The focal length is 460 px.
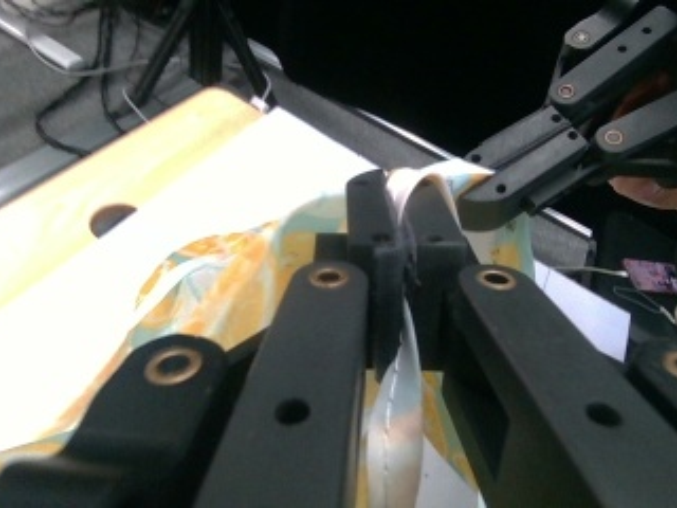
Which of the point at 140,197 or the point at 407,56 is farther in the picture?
the point at 407,56

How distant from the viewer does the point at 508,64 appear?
3.838 ft

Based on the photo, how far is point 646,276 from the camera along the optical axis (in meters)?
0.912

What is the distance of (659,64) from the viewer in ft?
0.591

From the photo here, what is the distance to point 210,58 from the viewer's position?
1.364 metres

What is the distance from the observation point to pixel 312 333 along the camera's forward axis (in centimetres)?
6.7

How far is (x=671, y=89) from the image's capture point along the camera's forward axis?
18.3 cm

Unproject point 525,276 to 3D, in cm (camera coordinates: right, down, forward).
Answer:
(3.3, 0.4, 8.0)

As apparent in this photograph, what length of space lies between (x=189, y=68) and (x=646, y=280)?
1.359 meters

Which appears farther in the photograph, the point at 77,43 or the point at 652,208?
the point at 77,43

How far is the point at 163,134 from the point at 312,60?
105.1cm

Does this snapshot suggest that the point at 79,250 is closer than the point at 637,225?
Yes

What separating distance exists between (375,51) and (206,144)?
0.961 meters

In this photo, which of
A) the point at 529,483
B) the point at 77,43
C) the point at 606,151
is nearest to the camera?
the point at 529,483

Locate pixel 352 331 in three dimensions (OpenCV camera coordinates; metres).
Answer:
(0.002, 0.011, 0.068)

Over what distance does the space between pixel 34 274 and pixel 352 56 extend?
119.8 cm

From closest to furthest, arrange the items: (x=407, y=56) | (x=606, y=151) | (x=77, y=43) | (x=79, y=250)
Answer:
(x=606, y=151), (x=79, y=250), (x=407, y=56), (x=77, y=43)

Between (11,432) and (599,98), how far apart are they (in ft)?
1.267

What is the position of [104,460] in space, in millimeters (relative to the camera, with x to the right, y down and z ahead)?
(-25, 22, 50)

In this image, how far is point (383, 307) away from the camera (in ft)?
0.296

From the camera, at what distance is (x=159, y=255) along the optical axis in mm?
417

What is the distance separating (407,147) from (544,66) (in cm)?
46.8

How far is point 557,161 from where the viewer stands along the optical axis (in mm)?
170
